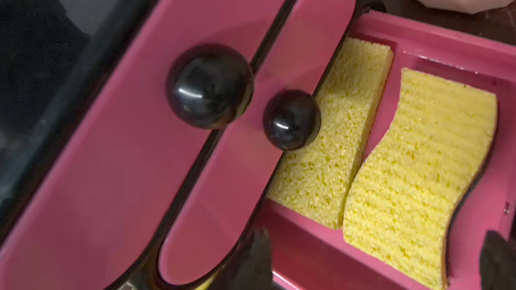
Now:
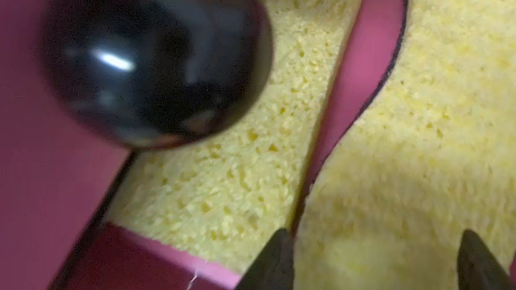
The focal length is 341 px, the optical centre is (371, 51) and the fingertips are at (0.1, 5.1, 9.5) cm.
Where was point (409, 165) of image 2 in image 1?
[397, 173]
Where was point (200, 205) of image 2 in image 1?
[305, 192]
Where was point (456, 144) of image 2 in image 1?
[421, 162]
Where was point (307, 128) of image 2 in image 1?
[352, 155]
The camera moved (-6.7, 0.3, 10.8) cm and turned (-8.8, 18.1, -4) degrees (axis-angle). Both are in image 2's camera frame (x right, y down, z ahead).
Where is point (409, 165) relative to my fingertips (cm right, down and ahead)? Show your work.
In image 1: (397, 173)
Lens distortion: small
With the camera's turn undone = (397, 173) rotated by (8.8, -18.1, 4) degrees = (282, 117)
Parallax in x = 282 - 409 = -127 px
Pixels from centre = 282 - 371 = -89 px
Depth = (focal length × move right - pixels from centre × move ahead) / parallax = (341 × (-6.7) - (-89) × 10.8) / (-127) = (-2284.7 - (-961.2)) / (-127) = -1323.5 / (-127) = 10.4 cm
Right of the camera ≈ 1.1 cm
Down from the camera ≈ 3.3 cm
From the fingertips = (right, down, depth) - fingertips = (1.1, 3.3, 10.4) - (0.1, 5.1, 9.5) = (1.0, -1.8, 0.9) cm
Between the fingers? no
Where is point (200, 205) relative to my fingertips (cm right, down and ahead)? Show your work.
In image 1: (305, 192)
Lens distortion: small, but non-square pixels can throw off triangulation
Estimated depth ≈ 10.6 cm
Right of the camera ≈ -5.3 cm
Down from the camera ≈ 4.5 cm
From the fingertips = (right, down, depth) - fingertips = (-5.3, 4.5, 10.6) - (0.1, 5.1, 9.5) = (-5.4, -0.6, 1.1) cm
Between the fingers? no
